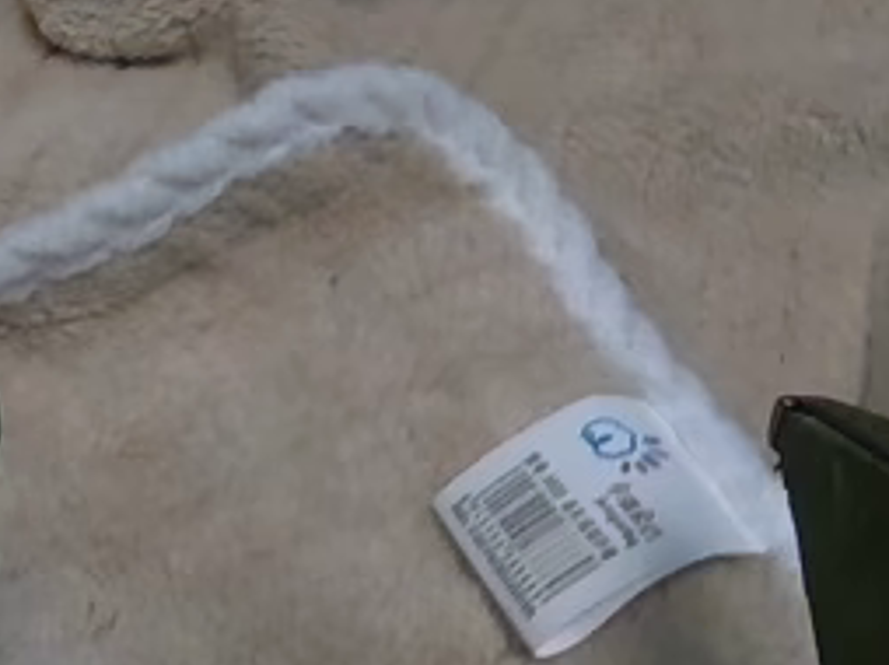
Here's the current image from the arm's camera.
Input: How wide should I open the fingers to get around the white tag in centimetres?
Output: roughly 2.8 cm
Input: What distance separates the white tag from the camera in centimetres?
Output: The white tag sits about 15.8 cm away.
